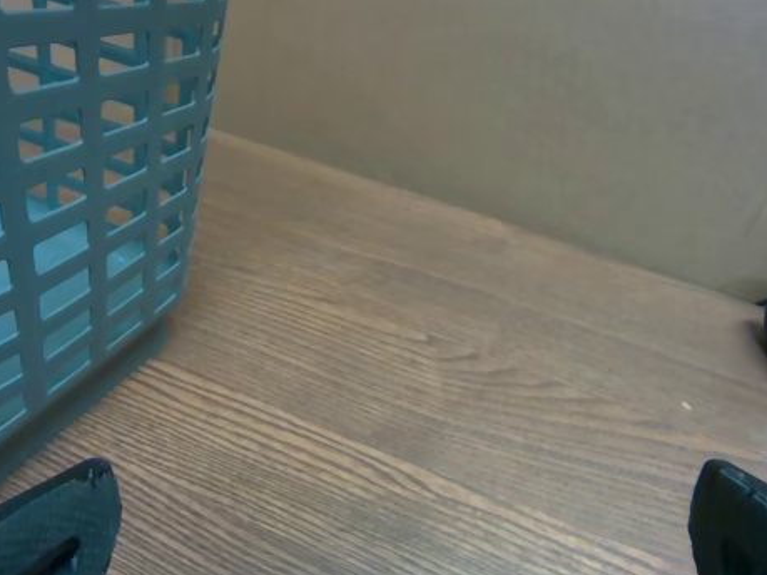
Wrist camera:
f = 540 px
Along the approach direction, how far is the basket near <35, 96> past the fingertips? It's 4.4 inches.
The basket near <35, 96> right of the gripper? No.
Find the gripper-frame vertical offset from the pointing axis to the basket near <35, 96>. Shift 2.2 inches up.
